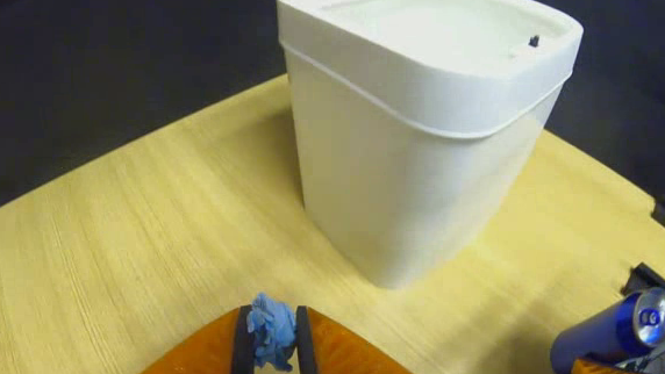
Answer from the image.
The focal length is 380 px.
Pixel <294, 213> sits 20 inches from the camera.
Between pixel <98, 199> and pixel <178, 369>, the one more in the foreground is pixel <178, 369>.
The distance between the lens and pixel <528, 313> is 16 inches.
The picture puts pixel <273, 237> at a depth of 19 inches.
